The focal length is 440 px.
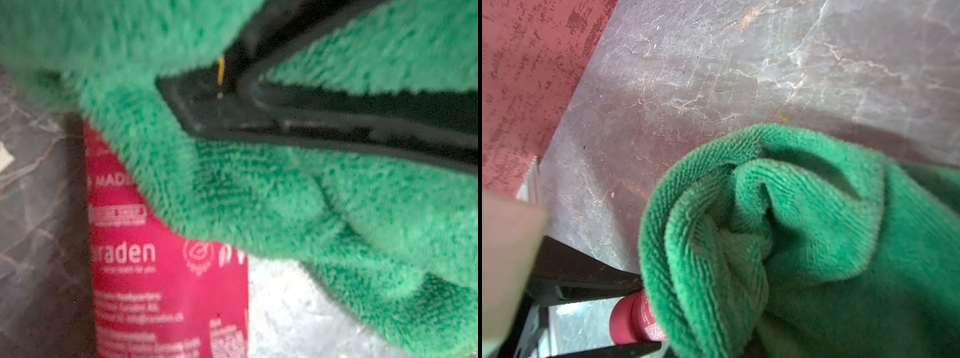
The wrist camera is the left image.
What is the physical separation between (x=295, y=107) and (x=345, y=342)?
7.5 centimetres

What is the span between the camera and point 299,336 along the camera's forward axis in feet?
0.38

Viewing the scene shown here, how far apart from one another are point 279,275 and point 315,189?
3.7 centimetres

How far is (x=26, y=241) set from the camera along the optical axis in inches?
3.67

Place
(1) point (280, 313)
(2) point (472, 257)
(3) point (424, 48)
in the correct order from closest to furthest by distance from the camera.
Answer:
(3) point (424, 48) → (2) point (472, 257) → (1) point (280, 313)

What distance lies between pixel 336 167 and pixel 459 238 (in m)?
0.03

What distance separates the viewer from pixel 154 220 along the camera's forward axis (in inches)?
3.04

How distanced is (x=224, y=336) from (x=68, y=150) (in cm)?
5.1

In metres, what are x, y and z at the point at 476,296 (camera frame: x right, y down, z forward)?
(0.052, 0.024, 0.109)

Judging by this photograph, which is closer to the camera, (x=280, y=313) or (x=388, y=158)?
(x=388, y=158)

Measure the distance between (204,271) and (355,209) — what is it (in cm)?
2.9

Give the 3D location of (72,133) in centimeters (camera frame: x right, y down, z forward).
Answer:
(-3.8, -1.0, 9.5)

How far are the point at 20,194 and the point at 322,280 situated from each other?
75mm

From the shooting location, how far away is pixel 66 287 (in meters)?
0.10

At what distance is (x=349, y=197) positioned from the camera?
7.9 centimetres

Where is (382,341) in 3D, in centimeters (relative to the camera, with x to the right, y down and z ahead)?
(3.6, 3.9, 12.4)

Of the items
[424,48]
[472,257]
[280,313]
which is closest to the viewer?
[424,48]

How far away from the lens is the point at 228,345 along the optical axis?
3.28 inches

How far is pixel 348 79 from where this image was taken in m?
0.07

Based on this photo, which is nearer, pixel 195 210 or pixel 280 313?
pixel 195 210

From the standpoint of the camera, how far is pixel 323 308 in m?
0.12

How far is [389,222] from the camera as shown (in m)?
0.08
